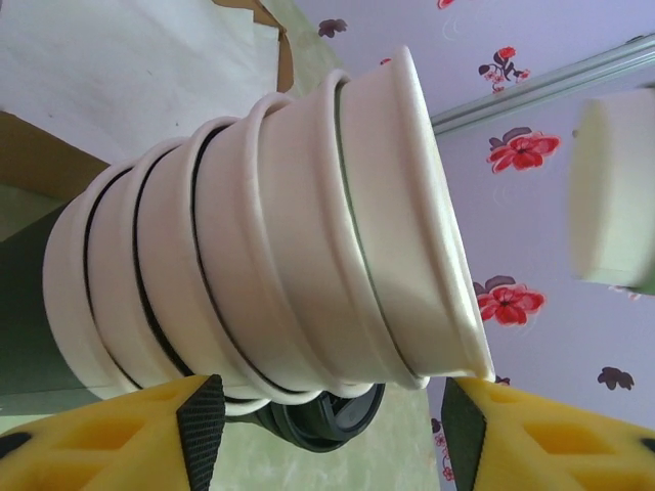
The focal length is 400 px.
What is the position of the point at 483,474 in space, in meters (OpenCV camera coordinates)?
(0.028, 0.041, 0.071)

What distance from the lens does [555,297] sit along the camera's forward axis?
647 mm

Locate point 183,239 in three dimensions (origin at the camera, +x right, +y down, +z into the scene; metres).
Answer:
(-0.031, -0.001, 0.087)

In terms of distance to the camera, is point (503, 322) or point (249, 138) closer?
point (249, 138)

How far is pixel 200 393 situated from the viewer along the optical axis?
8.0 centimetres

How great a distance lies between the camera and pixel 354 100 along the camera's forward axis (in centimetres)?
8.2

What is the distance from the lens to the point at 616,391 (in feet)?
1.90

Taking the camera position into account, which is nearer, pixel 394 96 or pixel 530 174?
pixel 394 96

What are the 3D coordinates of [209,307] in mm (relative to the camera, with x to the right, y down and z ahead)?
(-26, 14, 89)

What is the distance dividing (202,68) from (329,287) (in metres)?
0.27

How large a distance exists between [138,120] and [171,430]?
21.3 centimetres

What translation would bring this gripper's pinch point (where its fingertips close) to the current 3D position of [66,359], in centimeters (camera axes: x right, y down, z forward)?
(-7.7, 0.4, 2.1)

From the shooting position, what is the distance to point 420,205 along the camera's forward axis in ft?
0.23

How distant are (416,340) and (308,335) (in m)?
0.02

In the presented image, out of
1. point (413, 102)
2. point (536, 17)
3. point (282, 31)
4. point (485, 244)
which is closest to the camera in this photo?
point (413, 102)

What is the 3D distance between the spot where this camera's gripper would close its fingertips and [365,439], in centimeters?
39.1

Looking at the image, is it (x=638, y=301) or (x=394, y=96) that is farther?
(x=638, y=301)

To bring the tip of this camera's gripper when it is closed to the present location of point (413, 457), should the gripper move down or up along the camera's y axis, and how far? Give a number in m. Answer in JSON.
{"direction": "down", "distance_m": 0.257}

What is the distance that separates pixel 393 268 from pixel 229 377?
0.05 metres

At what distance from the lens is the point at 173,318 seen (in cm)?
9.5

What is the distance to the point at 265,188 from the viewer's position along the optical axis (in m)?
0.08

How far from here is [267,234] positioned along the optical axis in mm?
80

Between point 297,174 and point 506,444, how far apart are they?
0.192 ft

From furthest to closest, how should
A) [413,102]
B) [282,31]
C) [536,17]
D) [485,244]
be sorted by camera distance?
1. [485,244]
2. [536,17]
3. [282,31]
4. [413,102]

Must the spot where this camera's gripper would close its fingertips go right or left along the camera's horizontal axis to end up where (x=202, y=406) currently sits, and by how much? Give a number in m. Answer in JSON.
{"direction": "left", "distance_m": 0.027}

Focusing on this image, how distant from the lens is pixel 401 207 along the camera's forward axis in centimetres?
7.3
